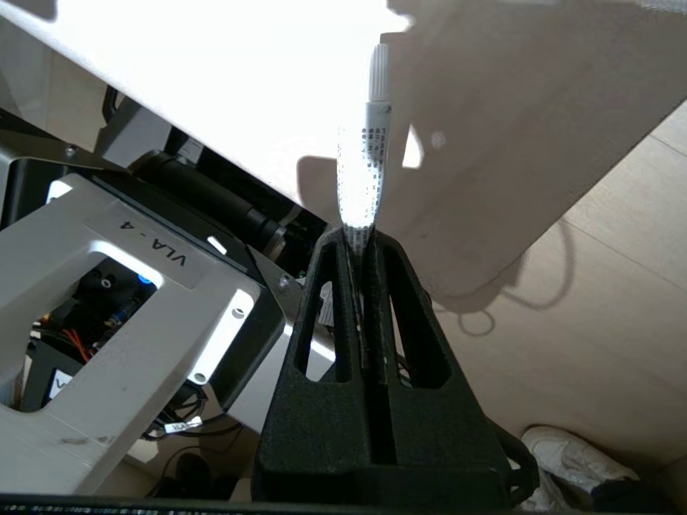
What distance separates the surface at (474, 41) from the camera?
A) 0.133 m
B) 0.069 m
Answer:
A
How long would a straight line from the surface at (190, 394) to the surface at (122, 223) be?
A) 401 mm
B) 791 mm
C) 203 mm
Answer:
C
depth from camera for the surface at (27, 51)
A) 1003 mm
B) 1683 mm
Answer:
A
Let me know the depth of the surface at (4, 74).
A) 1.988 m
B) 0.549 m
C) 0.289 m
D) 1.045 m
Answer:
D
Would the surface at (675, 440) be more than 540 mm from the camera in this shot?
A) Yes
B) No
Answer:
A
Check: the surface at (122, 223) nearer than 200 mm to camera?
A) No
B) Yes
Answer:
A
